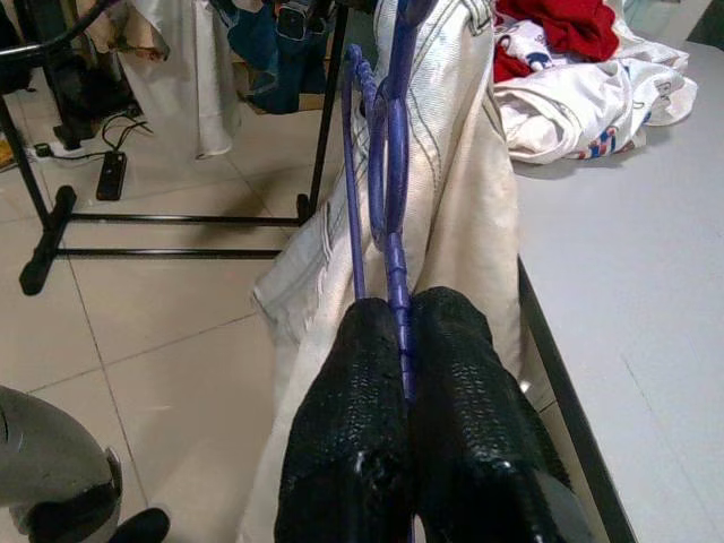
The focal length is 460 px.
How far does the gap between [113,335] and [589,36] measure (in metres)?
1.089

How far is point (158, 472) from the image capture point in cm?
86.1

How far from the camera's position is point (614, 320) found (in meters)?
0.295

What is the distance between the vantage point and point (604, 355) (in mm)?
271

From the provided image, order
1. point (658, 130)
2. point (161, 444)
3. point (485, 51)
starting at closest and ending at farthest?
point (485, 51) < point (658, 130) < point (161, 444)

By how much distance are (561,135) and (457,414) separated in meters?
0.415

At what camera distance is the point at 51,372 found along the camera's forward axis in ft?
3.200

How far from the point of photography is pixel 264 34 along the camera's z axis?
2.731ft

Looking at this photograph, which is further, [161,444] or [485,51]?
[161,444]

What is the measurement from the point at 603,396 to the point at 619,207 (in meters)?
0.224

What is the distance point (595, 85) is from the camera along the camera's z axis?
0.439 meters

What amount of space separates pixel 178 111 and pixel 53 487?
834 mm

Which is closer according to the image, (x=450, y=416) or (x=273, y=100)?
(x=450, y=416)

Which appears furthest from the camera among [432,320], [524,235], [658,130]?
[658,130]

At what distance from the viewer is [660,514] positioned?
8.10 inches

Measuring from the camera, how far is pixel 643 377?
264 mm

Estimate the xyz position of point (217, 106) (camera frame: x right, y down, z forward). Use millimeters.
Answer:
(-330, -370, 1052)

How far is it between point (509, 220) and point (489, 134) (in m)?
0.059

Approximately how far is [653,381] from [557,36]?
424 millimetres

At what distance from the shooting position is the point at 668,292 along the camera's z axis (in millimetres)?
329

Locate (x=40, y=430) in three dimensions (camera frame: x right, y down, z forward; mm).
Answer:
(-269, 136, 385)

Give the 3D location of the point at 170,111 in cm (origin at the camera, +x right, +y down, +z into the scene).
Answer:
(-42.4, -34.8, 101.5)

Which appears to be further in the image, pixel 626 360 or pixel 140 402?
pixel 140 402
